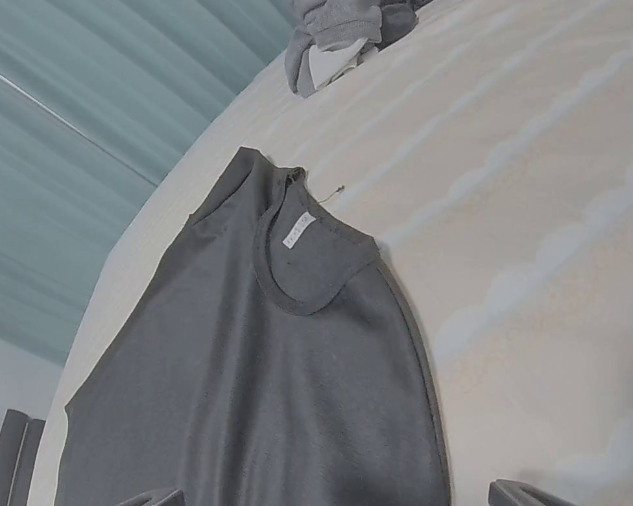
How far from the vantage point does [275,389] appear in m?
0.187

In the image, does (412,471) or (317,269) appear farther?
(317,269)

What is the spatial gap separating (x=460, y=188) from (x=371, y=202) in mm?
67

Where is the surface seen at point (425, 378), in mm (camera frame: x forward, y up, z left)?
(129, -51, -46)

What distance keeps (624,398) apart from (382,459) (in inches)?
3.70

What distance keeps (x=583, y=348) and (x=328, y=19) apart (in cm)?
46.9

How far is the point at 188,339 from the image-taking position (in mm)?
296

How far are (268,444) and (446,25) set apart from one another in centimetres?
44.8

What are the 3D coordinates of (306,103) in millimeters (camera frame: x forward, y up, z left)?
(479, 216, 15)

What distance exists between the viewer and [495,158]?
18.4 centimetres

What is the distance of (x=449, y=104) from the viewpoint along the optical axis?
0.249 m

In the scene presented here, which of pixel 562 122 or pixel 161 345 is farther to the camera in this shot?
pixel 161 345

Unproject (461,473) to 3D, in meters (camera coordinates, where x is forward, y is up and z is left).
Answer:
(0.099, -0.079, -0.054)

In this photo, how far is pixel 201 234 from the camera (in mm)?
431

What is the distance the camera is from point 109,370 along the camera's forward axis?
0.438m

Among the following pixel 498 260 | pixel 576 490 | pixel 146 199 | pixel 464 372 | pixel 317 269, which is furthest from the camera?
pixel 146 199

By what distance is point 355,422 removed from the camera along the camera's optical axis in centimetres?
13.9

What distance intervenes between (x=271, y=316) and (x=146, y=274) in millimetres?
460

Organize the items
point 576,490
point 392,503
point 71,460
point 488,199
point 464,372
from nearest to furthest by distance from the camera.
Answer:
point 576,490 < point 392,503 < point 464,372 < point 488,199 < point 71,460

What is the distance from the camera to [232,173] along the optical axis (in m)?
0.446

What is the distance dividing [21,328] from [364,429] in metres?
2.708

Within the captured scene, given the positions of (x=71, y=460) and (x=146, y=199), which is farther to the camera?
(x=146, y=199)

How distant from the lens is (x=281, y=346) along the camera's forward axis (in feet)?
0.681
